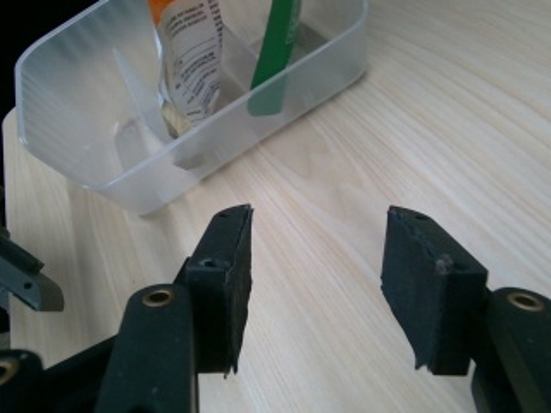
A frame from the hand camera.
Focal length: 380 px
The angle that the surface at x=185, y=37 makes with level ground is 89 deg.
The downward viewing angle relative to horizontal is 53 deg.
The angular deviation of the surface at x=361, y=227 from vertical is 90 deg.
